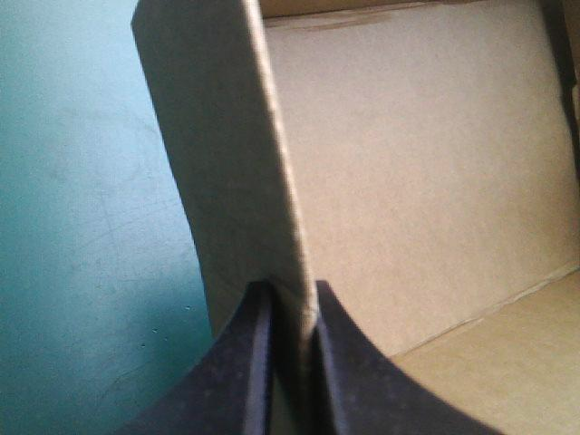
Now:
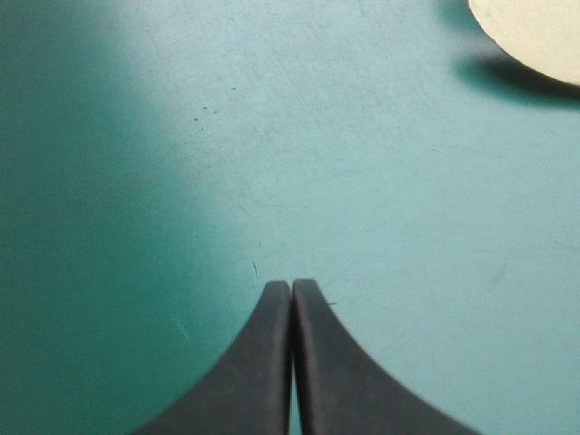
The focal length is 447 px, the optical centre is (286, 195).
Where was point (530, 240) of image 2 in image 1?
out of view
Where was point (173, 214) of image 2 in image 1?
out of view
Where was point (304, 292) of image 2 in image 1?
on the gripper
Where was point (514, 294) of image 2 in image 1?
out of view
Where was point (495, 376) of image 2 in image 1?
out of view
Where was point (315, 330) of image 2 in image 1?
on the gripper
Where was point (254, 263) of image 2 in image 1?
out of view
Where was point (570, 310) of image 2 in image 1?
out of view
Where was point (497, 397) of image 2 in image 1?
out of view
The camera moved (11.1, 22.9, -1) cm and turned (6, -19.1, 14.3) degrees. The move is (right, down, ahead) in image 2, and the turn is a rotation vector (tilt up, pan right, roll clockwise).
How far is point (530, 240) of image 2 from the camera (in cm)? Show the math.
Match in image 1: out of view, so can't triangulate
Depth by eye ≈ 27.4 cm
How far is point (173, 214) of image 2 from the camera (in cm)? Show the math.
Match in image 1: out of view, so can't triangulate
Depth by eye ≈ 30.4 cm
